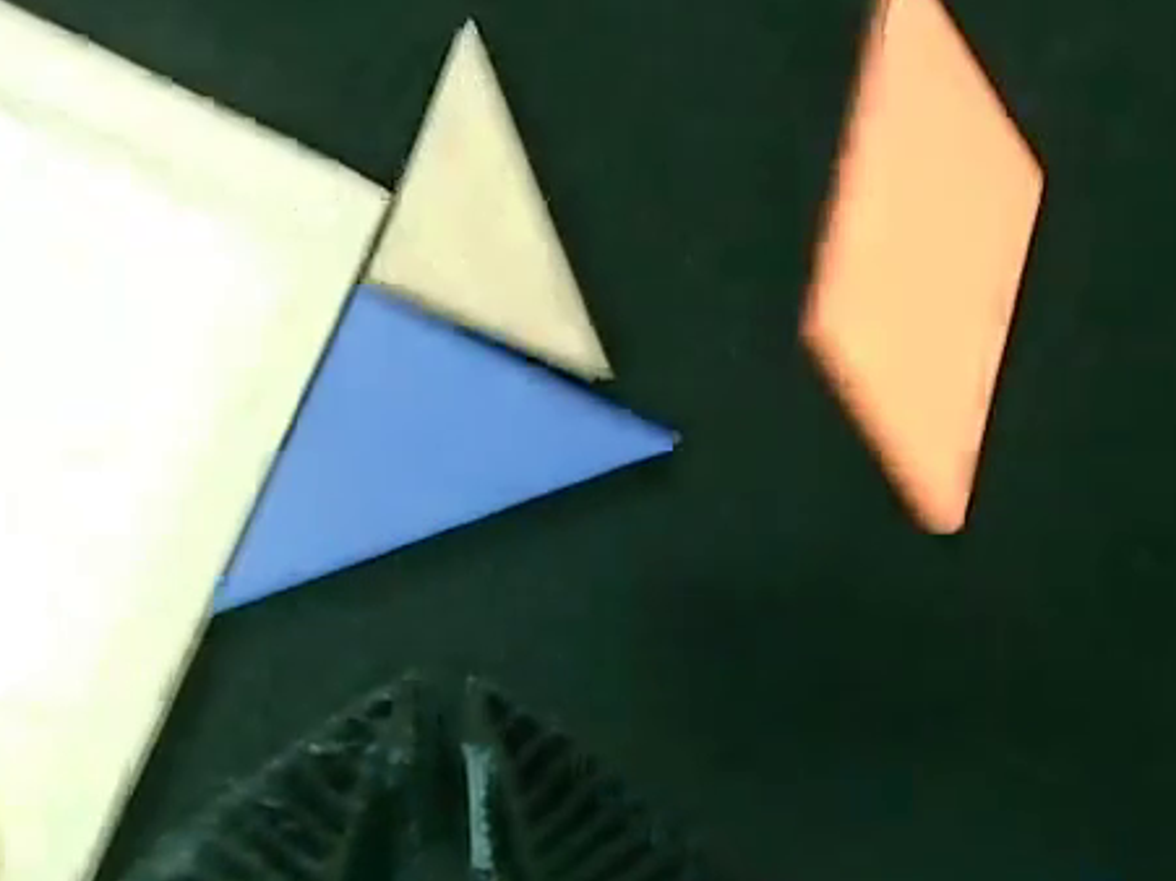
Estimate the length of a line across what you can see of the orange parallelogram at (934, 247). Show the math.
Actual size ≈ 2.9 cm
Edge pixels: (823, 221), (1023, 268)
Apparent size = √((1023 − 823)² + (268 − 221)²) = 205 px
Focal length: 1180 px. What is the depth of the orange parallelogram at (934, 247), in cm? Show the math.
Depth = focal length × actual size / apparent size = 1180 × 2.9 / 205 = 16.7 cm
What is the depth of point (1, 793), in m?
0.172
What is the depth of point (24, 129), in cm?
16.0
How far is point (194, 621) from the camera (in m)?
0.166
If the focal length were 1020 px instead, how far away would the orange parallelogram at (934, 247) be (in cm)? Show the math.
Depth = focal length × actual size / apparent size = 1020 × 2.9 / 205 = 14.4 cm
